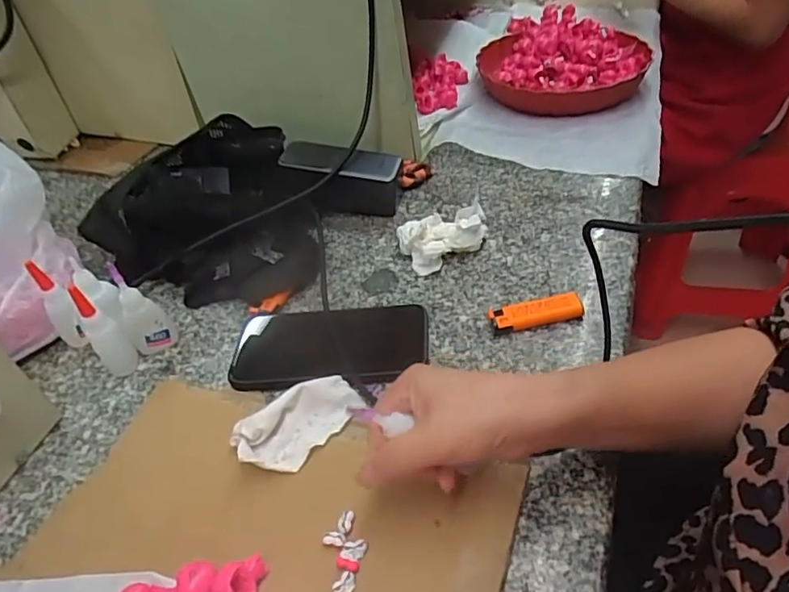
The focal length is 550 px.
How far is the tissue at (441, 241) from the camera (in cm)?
56.2
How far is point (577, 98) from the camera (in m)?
0.766
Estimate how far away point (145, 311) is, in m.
0.468
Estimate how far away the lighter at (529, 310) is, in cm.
48.4
